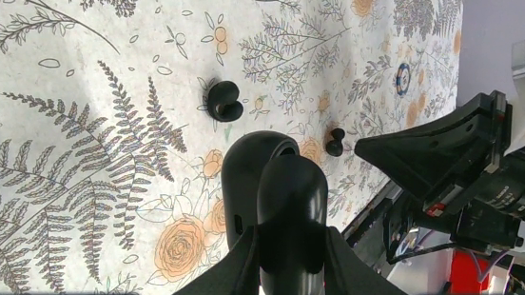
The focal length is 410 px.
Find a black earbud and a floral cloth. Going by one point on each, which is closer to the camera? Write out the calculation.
Black earbud: pixel (224, 108), depth: about 26.2 cm
Floral cloth: pixel (68, 46), depth: about 17.9 cm
Comparison: 17.9 < 26.2
Closer to the camera: floral cloth
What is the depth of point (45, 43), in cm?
17.1
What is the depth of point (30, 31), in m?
0.17
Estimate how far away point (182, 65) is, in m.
0.23
